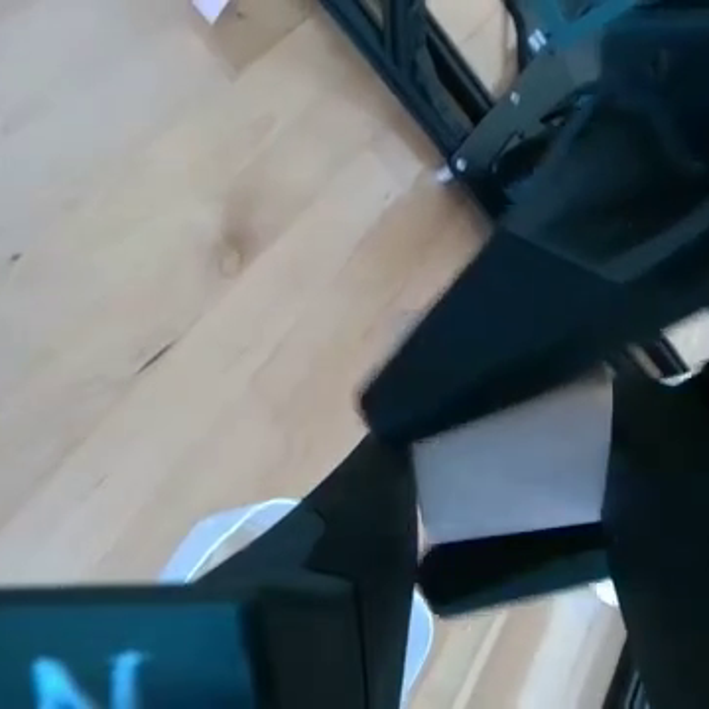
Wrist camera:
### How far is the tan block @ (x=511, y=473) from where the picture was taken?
Approx. 0.096 metres.

